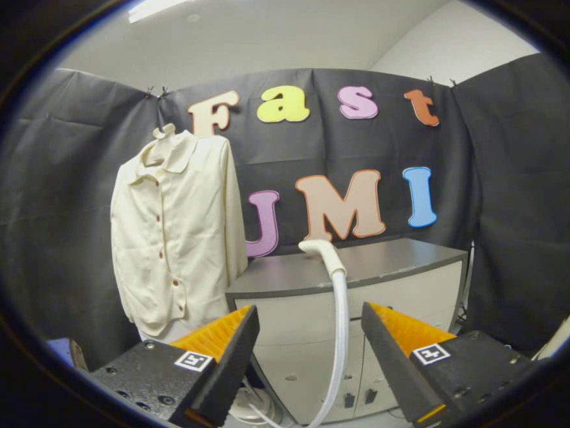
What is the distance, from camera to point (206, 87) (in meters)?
0.840

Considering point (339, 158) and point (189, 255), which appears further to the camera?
point (339, 158)

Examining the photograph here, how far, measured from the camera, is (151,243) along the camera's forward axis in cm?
43.4

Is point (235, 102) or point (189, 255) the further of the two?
point (235, 102)

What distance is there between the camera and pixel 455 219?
753mm

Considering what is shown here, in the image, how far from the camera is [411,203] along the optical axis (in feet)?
2.614

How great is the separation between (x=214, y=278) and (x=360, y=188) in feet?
2.187

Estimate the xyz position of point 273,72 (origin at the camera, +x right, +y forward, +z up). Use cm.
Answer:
(-9.3, 82.3, 82.8)

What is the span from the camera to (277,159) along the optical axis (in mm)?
815

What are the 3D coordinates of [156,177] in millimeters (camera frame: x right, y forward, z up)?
(-328, 446, 105)

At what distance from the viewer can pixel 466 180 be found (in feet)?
2.417

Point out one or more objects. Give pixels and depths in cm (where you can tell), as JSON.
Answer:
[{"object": "cream button-up shirt", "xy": [177, 230], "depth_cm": 43.8}, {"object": "pale bar", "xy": [559, 337]}, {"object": "cabinet", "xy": [398, 263], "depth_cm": 40.3}]

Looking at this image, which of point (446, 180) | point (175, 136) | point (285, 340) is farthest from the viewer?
point (446, 180)

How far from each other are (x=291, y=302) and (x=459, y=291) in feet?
1.340

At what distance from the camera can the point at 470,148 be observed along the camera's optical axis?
2.388 feet

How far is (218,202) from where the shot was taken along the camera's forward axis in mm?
457

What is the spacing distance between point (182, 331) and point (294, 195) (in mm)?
668

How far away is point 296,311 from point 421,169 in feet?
2.849
